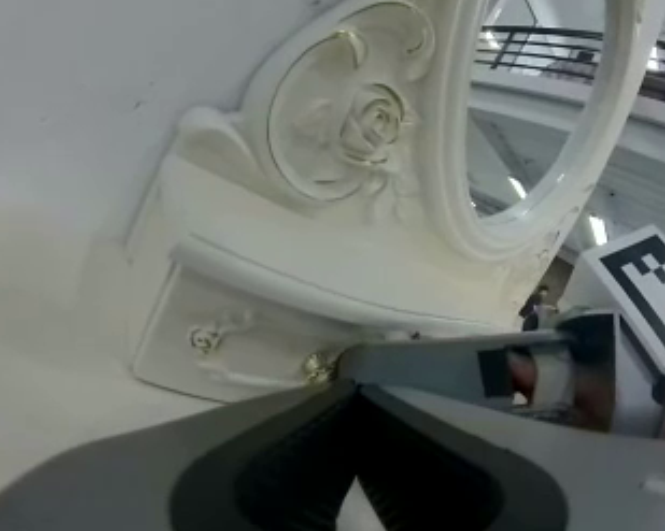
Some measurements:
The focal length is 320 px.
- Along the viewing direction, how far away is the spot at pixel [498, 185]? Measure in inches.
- ~164.7 in
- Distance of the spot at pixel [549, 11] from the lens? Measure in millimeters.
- ~2838 mm
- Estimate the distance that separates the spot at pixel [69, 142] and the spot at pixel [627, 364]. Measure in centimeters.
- ~34.2 cm
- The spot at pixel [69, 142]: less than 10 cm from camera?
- No
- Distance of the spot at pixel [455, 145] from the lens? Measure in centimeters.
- ~30.0 cm
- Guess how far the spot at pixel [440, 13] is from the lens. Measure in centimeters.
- ~22.3 cm
